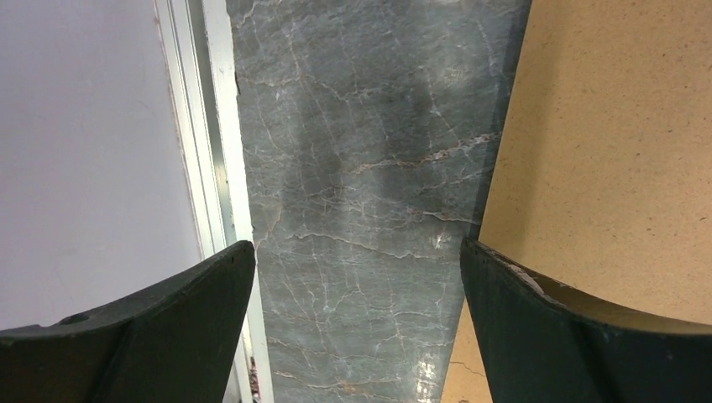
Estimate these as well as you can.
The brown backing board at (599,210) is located 9.1 cm from the end effector's fingertips.
